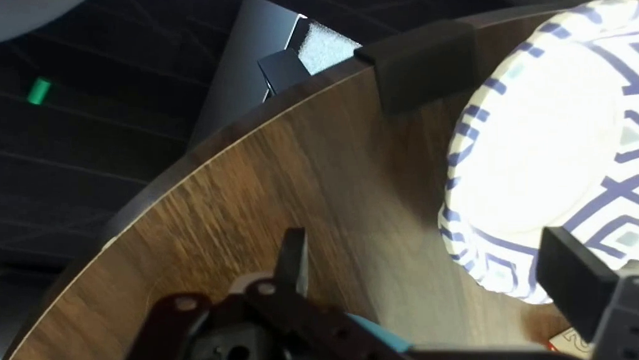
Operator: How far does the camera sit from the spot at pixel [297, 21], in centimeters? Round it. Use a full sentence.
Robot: From where the picture was taken, the spot at pixel [297, 21] is about 64 cm away.
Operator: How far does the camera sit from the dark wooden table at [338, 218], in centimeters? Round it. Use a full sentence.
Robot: From where the picture was taken, the dark wooden table at [338, 218] is about 23 cm away.
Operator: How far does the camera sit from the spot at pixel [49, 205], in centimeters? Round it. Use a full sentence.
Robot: From where the picture was taken, the spot at pixel [49, 205] is about 119 cm away.
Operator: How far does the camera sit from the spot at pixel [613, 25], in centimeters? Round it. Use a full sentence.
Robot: From where the picture was taken, the spot at pixel [613, 25] is about 19 cm away.
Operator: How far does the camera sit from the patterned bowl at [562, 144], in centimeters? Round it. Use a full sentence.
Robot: From where the picture was taken, the patterned bowl at [562, 144] is about 25 cm away.
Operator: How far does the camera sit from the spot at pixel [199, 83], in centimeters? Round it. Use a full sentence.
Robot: From where the picture was taken, the spot at pixel [199, 83] is about 116 cm away.
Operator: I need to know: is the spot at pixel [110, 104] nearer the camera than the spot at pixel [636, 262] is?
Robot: nope
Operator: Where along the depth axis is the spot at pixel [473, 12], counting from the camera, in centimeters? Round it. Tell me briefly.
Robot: The depth of the spot at pixel [473, 12] is 131 cm.
